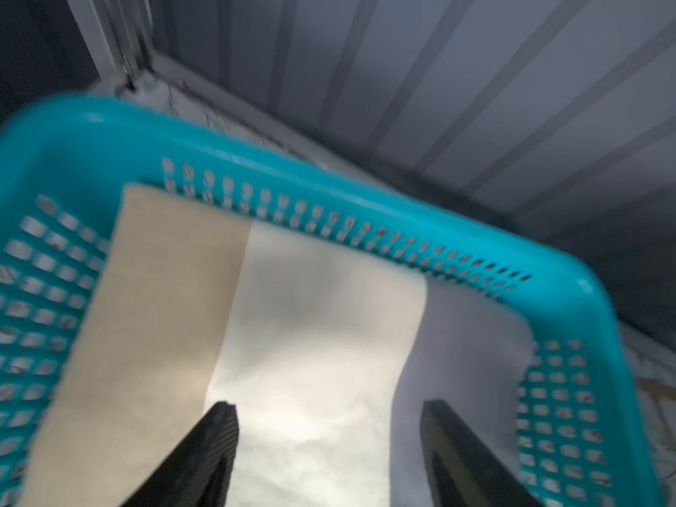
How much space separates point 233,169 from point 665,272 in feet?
1.443

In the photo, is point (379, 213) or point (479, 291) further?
point (479, 291)

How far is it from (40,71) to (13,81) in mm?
24

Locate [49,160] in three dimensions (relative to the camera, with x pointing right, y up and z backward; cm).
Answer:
(-12.8, 3.8, -12.0)

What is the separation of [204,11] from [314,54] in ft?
0.357

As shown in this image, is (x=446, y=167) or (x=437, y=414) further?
(x=446, y=167)

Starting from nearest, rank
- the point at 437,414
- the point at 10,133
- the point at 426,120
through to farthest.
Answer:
the point at 437,414
the point at 10,133
the point at 426,120

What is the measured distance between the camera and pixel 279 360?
0.506 ft

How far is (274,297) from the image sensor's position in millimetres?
160

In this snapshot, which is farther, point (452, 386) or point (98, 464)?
point (452, 386)

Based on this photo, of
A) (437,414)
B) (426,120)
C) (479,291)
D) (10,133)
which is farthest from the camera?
(426,120)

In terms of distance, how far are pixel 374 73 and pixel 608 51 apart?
0.513ft

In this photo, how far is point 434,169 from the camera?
12.32 inches

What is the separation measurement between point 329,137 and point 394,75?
9.8cm

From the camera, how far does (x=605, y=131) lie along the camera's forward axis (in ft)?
0.757

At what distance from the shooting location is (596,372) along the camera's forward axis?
0.595ft

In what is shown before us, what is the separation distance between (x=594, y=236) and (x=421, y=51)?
0.258 m

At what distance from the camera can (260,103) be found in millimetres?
317

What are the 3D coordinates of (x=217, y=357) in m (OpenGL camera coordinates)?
(-0.063, -0.051, -0.148)

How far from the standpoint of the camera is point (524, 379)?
21.8 cm

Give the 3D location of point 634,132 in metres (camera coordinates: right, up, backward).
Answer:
(0.221, 0.085, -0.225)

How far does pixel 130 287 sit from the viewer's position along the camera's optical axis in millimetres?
144

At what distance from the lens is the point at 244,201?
0.165 m
